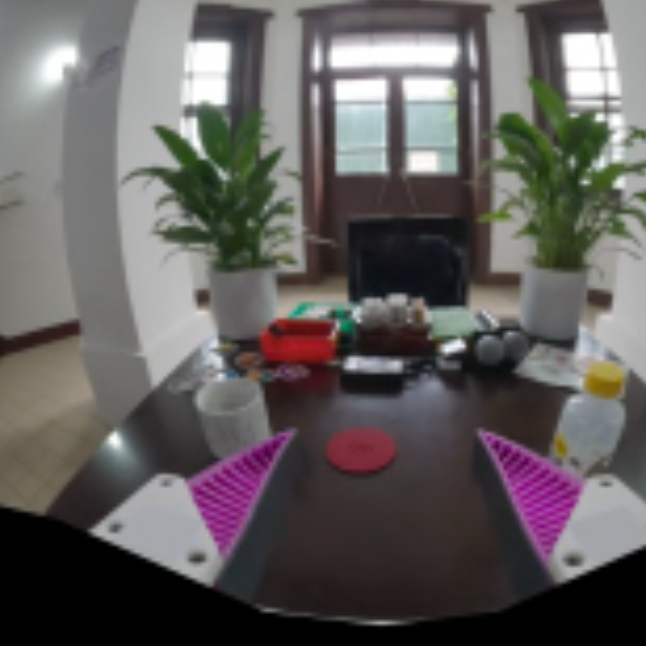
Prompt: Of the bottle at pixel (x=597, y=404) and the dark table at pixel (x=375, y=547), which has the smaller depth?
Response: The bottle

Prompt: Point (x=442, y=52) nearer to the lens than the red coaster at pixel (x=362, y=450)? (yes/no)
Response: No

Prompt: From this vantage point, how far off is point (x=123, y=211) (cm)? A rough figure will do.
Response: 119 cm

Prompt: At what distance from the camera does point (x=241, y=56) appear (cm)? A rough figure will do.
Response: 304 cm

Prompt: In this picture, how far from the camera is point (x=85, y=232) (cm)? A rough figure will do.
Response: 124 cm

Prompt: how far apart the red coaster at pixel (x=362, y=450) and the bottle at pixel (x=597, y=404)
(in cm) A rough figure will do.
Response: 29 cm

